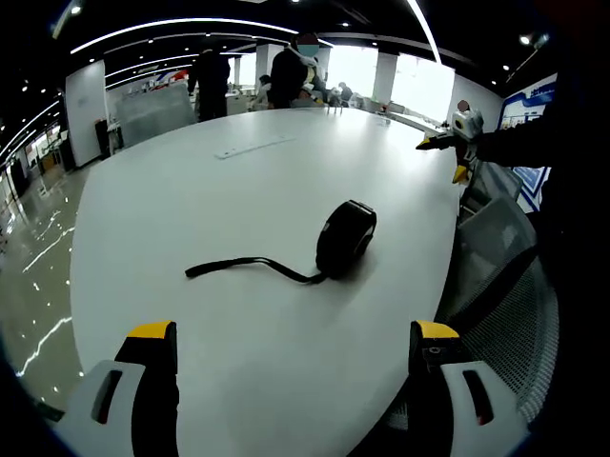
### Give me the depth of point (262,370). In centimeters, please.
16.9 centimeters

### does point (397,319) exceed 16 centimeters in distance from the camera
yes

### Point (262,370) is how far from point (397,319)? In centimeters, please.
17.5 centimeters

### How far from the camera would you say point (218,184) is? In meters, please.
0.409 meters

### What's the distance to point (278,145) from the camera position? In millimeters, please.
620 millimeters

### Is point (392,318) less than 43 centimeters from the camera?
yes

